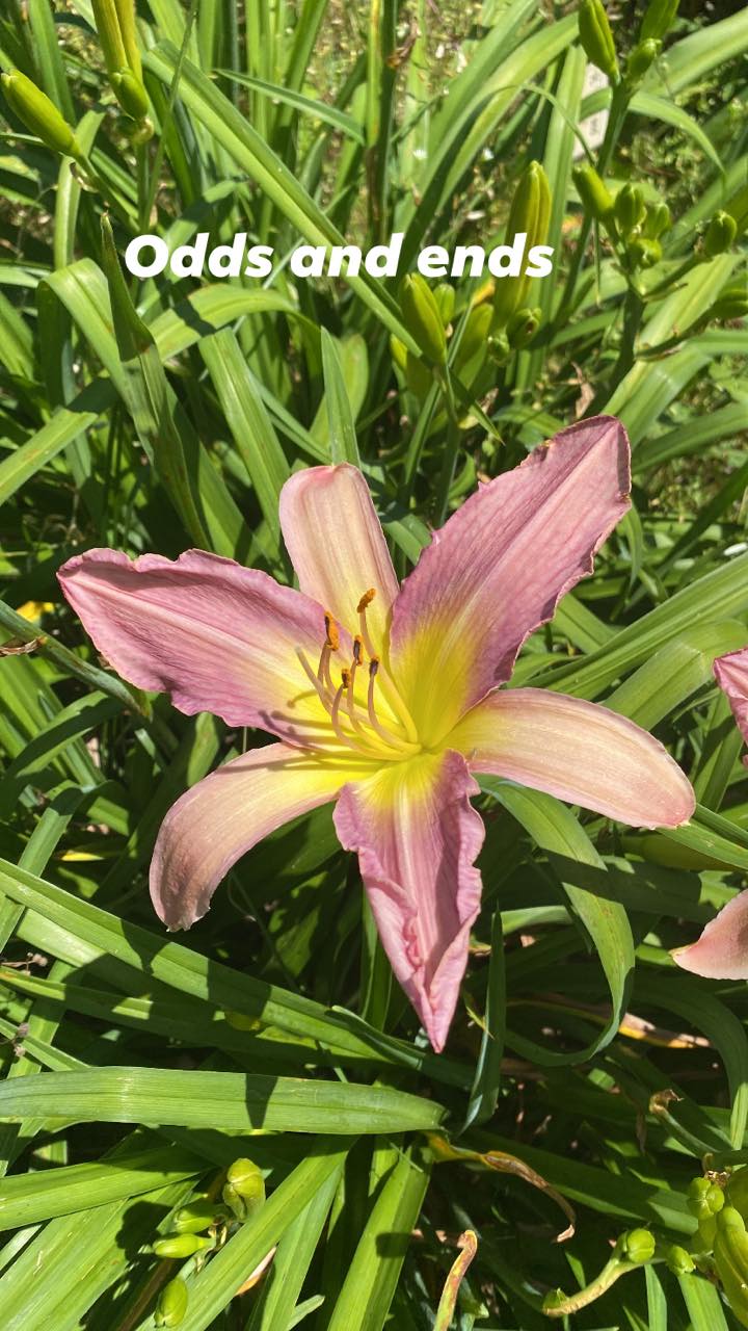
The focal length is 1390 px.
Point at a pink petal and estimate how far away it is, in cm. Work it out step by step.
Pixel: (505, 571)
Edges: (406, 699), (616, 422)
Span in the image = sqrt((616 - 406)^2 + (699 - 422)^2) = 348 px
Real span ≈ 7.0 cm
Distance = focal length * real span / span in the image = 1390 * 7.0 / 348 = 28.0 cm
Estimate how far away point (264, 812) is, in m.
0.275
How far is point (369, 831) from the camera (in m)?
0.268
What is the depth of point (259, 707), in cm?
29.1
